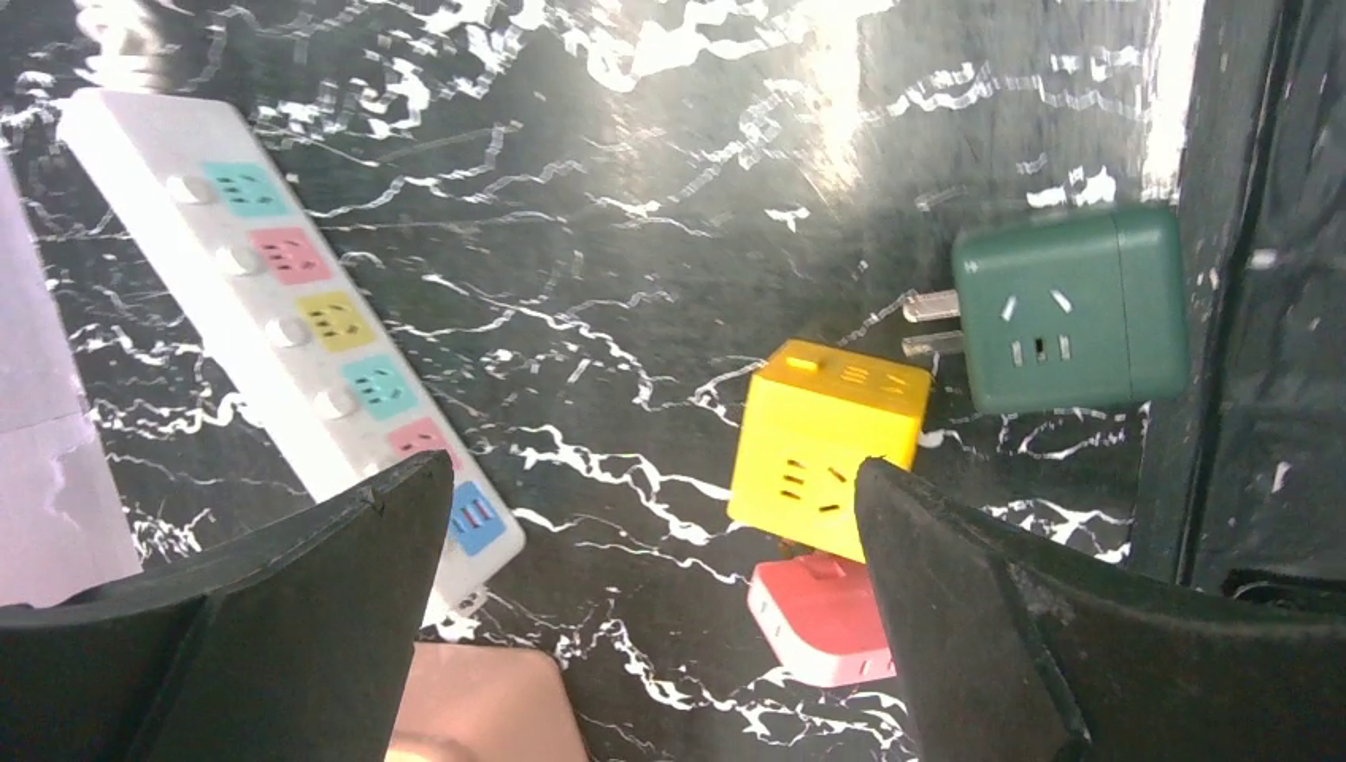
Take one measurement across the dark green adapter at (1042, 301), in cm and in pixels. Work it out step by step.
Actual size: about 5.6 cm
Endpoints: (1036, 220), (1051, 407)
Apparent size = sqrt((1051 - 1036)^2 + (407 - 220)^2) = 188 px
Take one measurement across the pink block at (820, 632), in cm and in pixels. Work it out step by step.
Actual size: about 5.4 cm
Endpoints: (799, 557), (836, 685)
Apparent size = sqrt((836 - 799)^2 + (685 - 557)^2) = 133 px
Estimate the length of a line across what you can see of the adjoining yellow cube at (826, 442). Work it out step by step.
Actual size: about 7.5 cm
Endpoints: (803, 541), (848, 353)
Apparent size = sqrt((848 - 803)^2 + (541 - 353)^2) = 193 px
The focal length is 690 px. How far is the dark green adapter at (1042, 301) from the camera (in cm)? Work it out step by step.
Depth = focal length * actual size / apparent size = 690 * 5.6 / 188 = 20.6 cm
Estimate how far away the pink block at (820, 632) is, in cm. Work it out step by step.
Depth = focal length * actual size / apparent size = 690 * 5.4 / 133 = 28.0 cm
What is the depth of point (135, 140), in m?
0.321
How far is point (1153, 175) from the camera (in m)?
0.226
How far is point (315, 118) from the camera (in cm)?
36.3
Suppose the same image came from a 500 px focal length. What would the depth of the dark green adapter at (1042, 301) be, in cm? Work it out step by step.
Depth = focal length * actual size / apparent size = 500 * 5.6 / 188 = 14.9 cm
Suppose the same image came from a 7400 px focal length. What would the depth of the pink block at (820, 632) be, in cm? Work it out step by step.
Depth = focal length * actual size / apparent size = 7400 * 5.4 / 133 = 300.5 cm
